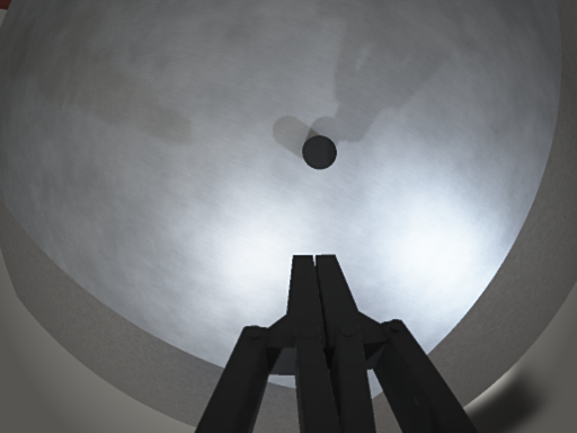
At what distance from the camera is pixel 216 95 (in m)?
0.17

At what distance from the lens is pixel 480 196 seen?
184mm

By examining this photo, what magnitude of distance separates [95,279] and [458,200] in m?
0.50

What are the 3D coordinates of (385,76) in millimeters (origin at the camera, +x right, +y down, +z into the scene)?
(85, -122, 156)

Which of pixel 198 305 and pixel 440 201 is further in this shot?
pixel 198 305

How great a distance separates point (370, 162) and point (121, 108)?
25.7cm

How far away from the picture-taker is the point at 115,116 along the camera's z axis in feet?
0.57

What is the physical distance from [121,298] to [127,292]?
28 mm

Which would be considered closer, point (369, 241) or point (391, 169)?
point (391, 169)

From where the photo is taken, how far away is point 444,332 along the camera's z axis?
25.0 centimetres

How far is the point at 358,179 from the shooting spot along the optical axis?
0.19 meters

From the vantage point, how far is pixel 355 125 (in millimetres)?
173

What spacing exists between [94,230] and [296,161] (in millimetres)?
279

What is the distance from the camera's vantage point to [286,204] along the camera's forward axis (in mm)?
199

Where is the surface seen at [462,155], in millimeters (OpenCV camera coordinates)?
(175, -62, 172)

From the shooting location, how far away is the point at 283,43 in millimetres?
152

